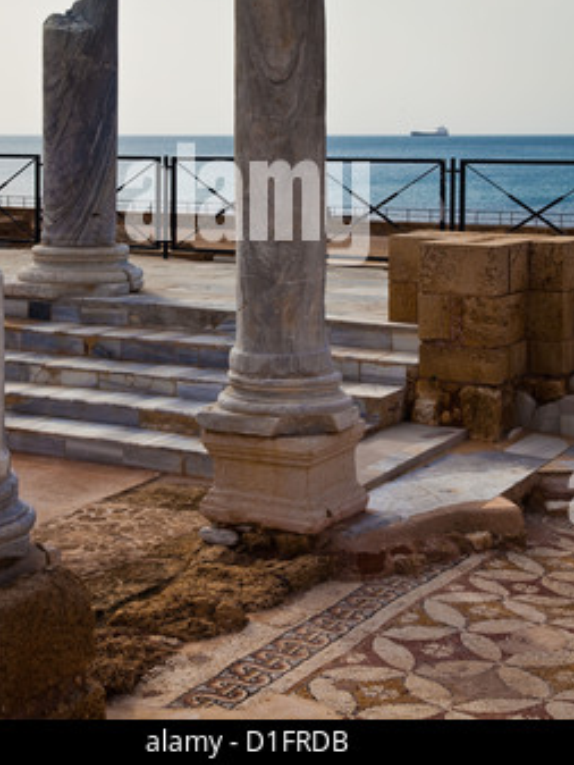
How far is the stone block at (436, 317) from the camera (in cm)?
749.6
